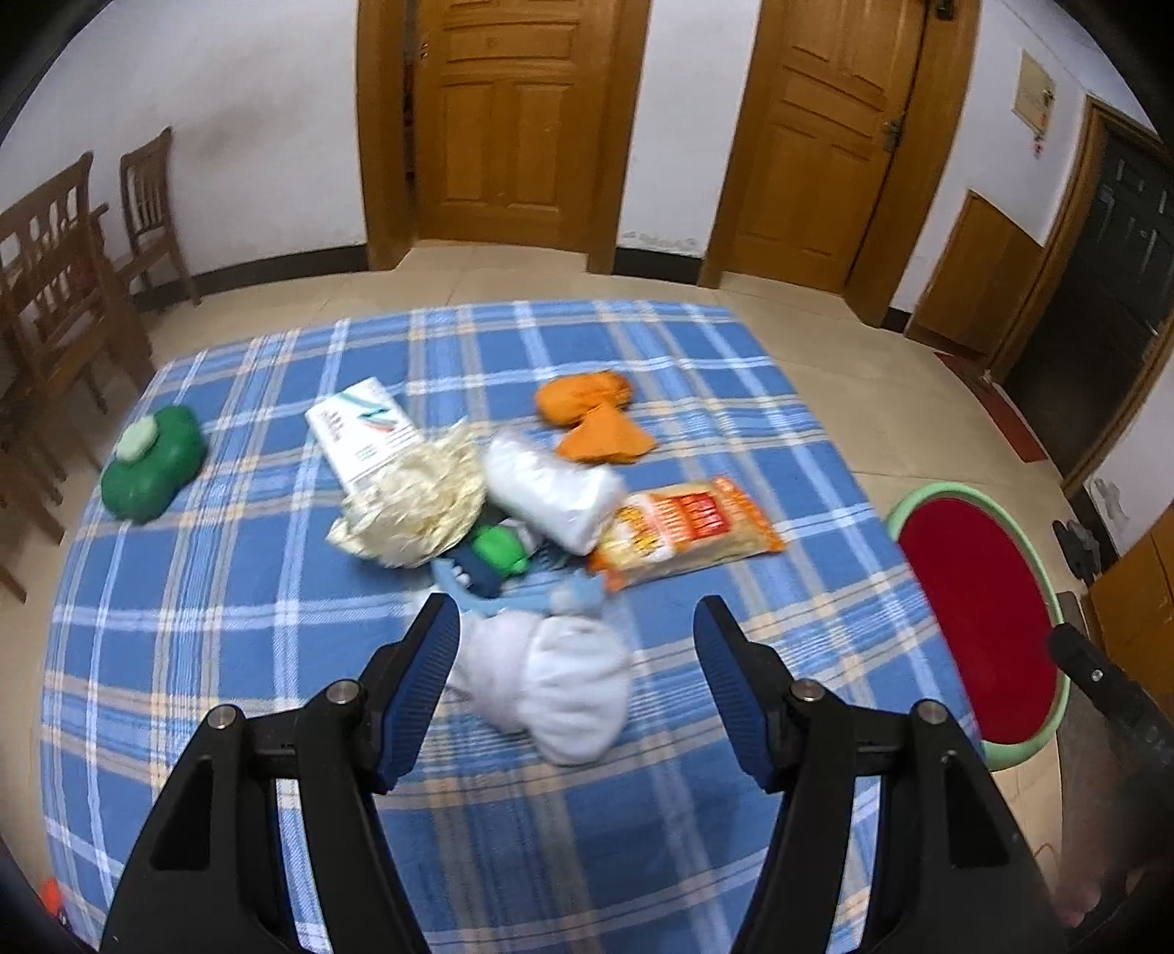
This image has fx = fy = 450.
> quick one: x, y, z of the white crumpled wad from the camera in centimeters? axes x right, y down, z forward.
[-1.0, 6.2, 13.3]
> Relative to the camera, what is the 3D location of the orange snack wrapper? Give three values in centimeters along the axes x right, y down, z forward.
[4.8, 2.1, 19.9]
